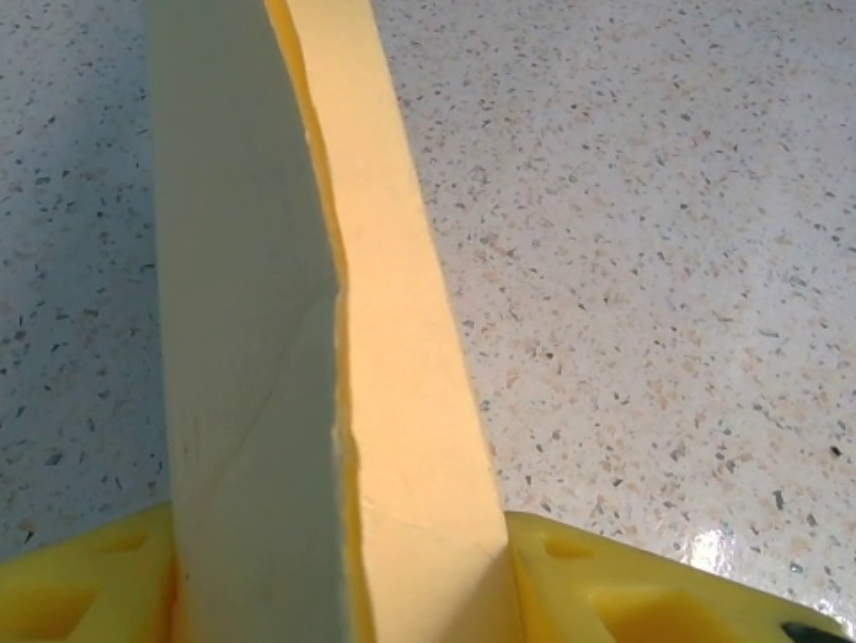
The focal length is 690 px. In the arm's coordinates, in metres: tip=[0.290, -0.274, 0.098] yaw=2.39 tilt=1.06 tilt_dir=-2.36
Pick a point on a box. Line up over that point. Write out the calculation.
Box: at (302, 315)
Spot straight below the gripper: (345, 547)
Gap right in the image ≈ -0.007 m
Gap up in the image ≈ 0.015 m
Image right, in the arm's axes = (cos(yaw), sin(yaw)) = (cos(2.39), sin(2.39)) = (-0.731, 0.683)
Image up, in the arm's axes = (-sin(yaw), cos(yaw)) = (-0.683, -0.731)
Move = gap right × image right + gap up × image up = -0.007 × (-0.731, 0.683) + 0.015 × (-0.683, -0.731) = (-0.005, -0.016) m
New position = tip + move = (0.290, -0.274) + (-0.005, -0.016) = (0.285, -0.290) m
Length of the move = √((-0.005)² + (-0.016)²) = 0.017 m
Already lined up (within 0.02 m)? 0.017 < 0.02, so yes
